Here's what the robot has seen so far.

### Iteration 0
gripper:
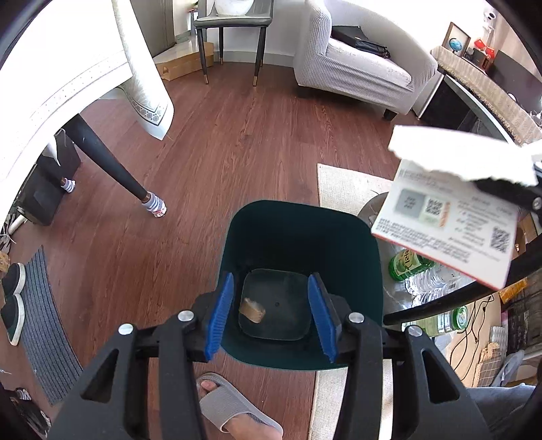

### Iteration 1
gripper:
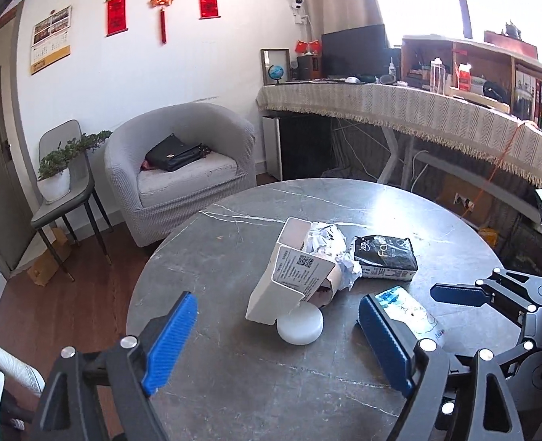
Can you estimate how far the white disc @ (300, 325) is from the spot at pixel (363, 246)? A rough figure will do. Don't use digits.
eleven centimetres
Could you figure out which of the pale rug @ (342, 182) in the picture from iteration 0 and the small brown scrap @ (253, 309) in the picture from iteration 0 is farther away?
the pale rug
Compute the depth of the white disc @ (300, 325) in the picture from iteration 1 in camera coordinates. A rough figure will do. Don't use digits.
seventeen centimetres
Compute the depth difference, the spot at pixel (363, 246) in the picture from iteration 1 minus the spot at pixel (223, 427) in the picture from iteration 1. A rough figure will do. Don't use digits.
twelve centimetres
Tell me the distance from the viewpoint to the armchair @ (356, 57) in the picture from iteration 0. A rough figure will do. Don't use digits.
sixty-six centimetres
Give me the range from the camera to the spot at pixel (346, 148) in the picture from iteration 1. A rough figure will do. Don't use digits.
one hundred sixty-three centimetres
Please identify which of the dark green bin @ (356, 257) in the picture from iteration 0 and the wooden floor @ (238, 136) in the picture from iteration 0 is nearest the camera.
the dark green bin
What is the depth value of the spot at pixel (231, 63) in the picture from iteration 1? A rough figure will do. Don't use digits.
one hundred thirty-five centimetres
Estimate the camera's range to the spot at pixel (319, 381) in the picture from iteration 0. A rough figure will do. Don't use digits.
forty centimetres
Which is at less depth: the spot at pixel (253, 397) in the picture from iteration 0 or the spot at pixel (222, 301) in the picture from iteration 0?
the spot at pixel (222, 301) in the picture from iteration 0
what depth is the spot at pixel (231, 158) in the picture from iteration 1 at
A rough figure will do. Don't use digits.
one hundred twelve centimetres
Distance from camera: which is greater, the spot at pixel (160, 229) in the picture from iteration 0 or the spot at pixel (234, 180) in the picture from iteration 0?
the spot at pixel (234, 180) in the picture from iteration 0
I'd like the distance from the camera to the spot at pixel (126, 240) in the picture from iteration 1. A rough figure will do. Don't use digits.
one hundred twenty-four centimetres
